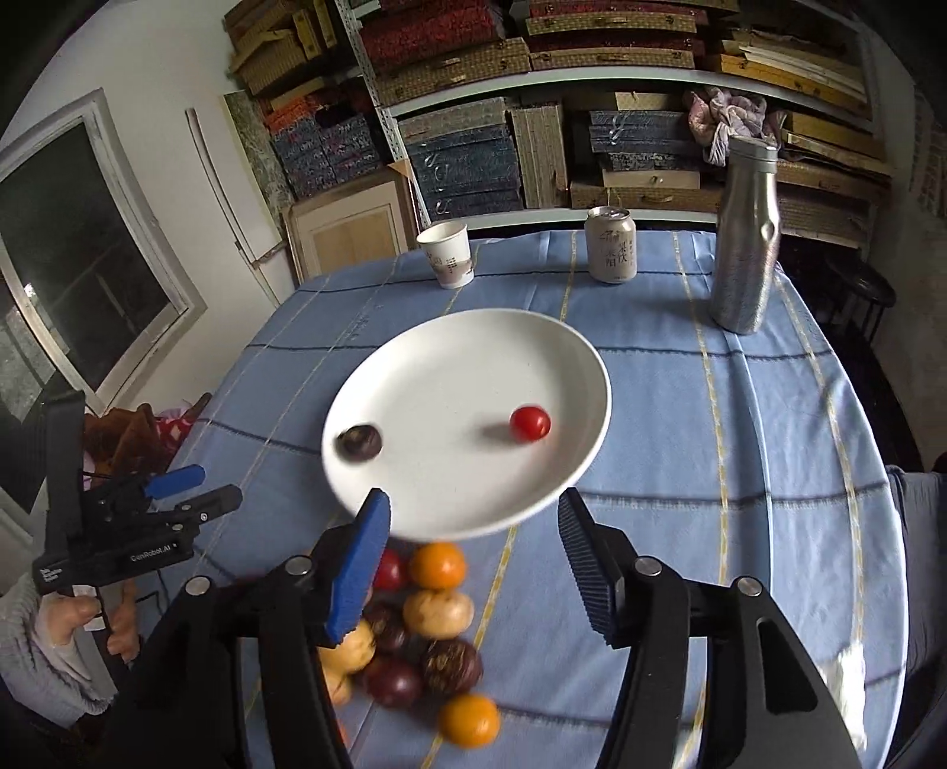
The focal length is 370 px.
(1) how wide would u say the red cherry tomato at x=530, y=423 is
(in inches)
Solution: roughly 1.2 in
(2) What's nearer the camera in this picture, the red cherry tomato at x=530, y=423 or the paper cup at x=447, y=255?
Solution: Should be the red cherry tomato.
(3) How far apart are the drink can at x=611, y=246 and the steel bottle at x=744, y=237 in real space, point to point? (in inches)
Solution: It's about 6.6 in.
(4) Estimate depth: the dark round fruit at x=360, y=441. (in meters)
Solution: The camera is 0.305 m from the dark round fruit at x=360, y=441.
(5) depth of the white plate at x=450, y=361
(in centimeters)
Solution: Estimated at 38.3 cm.
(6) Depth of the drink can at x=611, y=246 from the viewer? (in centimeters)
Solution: Maybe 38.5 cm.
